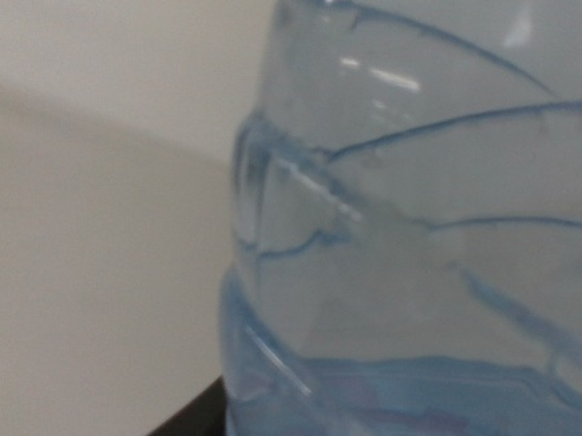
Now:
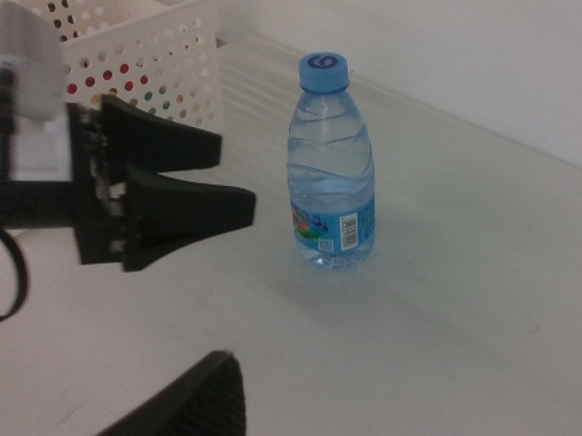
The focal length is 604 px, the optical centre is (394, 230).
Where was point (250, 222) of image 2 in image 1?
moved
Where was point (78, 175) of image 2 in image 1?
moved
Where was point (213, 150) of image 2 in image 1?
moved
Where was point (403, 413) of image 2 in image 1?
out of view
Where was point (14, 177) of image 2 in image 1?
moved
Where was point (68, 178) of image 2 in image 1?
moved
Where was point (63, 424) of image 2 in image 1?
out of view
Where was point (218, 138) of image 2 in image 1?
moved
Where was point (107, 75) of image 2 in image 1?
out of view
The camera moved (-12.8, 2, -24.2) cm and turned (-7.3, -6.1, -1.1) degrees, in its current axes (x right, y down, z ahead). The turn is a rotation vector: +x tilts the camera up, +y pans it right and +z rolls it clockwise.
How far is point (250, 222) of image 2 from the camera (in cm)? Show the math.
Same point in image 1: it moved, so can't triangulate
Estimated depth: about 34.5 cm
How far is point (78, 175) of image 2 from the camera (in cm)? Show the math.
Same point in image 1: it moved, so can't triangulate
Estimated depth: about 28.4 cm
